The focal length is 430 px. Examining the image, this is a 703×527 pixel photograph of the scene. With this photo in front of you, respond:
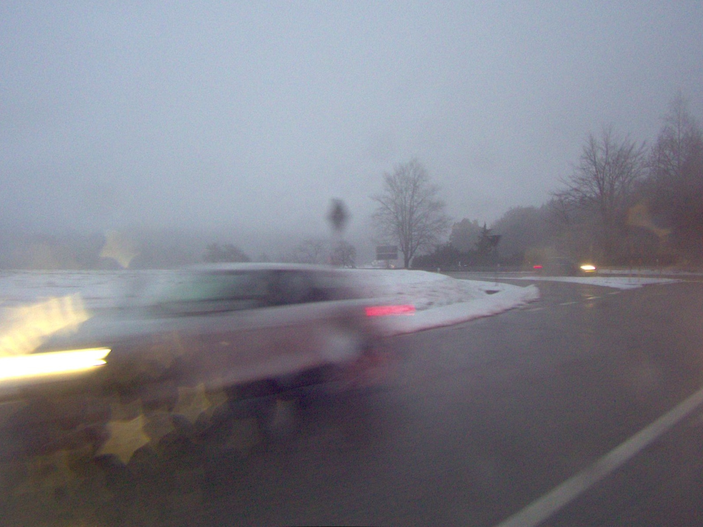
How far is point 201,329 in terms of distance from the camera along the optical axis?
3.77 meters

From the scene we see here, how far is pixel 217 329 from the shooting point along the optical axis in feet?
12.7

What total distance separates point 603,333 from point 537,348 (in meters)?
2.46

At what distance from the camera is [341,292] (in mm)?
4846

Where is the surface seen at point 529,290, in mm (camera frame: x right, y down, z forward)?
(7580, 1136, 18829)

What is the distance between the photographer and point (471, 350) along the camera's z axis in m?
7.60

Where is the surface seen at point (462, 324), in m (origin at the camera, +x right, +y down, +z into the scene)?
(2.75, 1.46, 10.93)

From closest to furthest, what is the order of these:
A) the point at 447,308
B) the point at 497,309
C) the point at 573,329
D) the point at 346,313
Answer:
1. the point at 346,313
2. the point at 573,329
3. the point at 447,308
4. the point at 497,309

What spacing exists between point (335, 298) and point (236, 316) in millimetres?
1169

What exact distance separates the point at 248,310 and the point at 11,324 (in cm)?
596

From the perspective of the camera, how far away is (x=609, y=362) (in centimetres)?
668

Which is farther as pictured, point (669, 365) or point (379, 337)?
point (669, 365)

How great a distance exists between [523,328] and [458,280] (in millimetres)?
12459

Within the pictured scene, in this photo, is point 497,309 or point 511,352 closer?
point 511,352

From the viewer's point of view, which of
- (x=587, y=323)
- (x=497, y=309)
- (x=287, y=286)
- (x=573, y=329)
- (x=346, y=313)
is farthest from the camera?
(x=497, y=309)

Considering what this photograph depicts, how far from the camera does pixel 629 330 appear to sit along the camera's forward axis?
9.70 m

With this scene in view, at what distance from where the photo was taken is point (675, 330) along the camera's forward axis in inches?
379

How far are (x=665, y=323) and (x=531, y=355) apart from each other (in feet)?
18.7

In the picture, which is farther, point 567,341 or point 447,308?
point 447,308

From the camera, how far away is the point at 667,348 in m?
7.79

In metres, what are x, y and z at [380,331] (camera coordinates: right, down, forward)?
(0.33, 0.78, 5.10)

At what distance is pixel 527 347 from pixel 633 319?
5.19 meters

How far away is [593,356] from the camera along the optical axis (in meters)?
7.07
